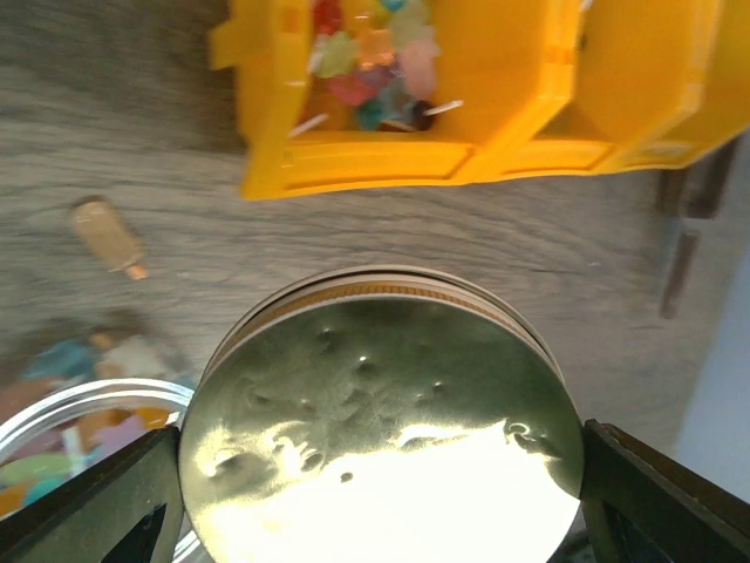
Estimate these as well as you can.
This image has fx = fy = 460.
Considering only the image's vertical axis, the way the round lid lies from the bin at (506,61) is down.
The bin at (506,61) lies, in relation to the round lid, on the right side of it in the image.
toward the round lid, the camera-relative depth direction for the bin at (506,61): closer
